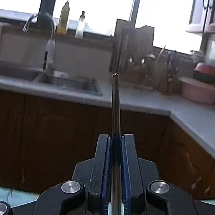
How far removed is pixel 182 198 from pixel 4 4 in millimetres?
1891

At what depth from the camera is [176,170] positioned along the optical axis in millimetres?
1019

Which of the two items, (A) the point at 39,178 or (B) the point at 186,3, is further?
(B) the point at 186,3

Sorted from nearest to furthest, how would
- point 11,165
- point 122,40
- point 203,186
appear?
point 203,186, point 11,165, point 122,40

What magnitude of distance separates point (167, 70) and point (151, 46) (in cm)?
19.4

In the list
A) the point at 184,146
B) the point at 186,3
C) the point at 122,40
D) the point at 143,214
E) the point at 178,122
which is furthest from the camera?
the point at 186,3

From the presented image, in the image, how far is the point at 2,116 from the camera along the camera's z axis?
108.9 cm

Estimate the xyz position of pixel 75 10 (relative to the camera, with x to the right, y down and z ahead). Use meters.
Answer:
(-0.225, -0.680, 1.577)

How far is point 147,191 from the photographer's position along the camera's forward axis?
78mm

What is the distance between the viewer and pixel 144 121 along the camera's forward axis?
3.891 ft

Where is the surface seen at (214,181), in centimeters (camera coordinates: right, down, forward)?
(36.2, 26.2, 74.0)

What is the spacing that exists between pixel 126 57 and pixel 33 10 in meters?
0.811

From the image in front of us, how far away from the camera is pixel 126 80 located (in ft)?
4.951

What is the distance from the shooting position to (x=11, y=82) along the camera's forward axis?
3.553ft

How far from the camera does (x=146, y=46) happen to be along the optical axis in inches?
57.87

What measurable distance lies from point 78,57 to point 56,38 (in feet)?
0.665

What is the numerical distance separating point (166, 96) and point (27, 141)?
2.920ft

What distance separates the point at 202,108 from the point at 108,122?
0.597 meters

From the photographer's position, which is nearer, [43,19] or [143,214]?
[143,214]

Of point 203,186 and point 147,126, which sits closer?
point 203,186

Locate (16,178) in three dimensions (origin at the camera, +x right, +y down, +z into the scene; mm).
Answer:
(-489, 388, 1193)

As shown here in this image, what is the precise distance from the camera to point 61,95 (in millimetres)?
1101

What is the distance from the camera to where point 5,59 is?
5.002ft
